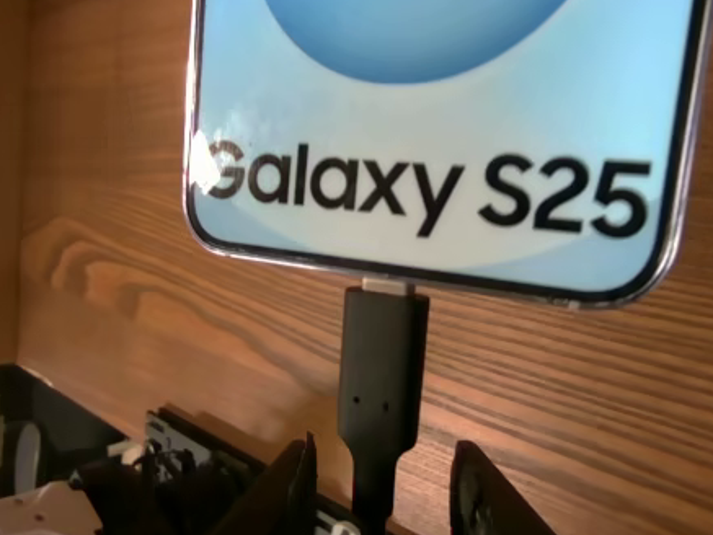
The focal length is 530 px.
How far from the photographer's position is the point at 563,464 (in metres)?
0.32

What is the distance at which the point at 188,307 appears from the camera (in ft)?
1.82

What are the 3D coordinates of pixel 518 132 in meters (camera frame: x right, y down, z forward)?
(0.020, -0.016, 0.063)

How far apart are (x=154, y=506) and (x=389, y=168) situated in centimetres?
41.0

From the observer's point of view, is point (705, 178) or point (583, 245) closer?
point (583, 245)

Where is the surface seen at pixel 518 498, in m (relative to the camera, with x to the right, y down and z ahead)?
(0.021, 0.031, 0.069)

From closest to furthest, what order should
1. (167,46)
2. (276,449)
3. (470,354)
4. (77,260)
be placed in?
(470,354)
(276,449)
(167,46)
(77,260)

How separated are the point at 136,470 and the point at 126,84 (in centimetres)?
43.5

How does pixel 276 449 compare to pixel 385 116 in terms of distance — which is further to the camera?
pixel 276 449

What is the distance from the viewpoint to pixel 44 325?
76.9 centimetres

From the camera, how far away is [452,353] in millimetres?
366

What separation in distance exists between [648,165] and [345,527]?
0.41 m

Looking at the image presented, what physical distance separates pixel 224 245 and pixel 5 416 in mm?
2275

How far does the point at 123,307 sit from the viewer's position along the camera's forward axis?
2.087 ft

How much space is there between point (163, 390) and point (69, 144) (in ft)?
1.19

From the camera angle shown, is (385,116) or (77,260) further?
(77,260)

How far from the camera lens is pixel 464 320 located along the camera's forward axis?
36.0 centimetres

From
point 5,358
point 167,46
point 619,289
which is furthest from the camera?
point 5,358

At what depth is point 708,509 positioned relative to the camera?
10.68 inches

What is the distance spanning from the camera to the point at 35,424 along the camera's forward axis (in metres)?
1.28

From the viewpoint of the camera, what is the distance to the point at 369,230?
0.07 meters

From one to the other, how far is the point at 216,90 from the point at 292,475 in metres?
0.06

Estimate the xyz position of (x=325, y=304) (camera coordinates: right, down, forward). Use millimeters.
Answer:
(-25, 30, 439)
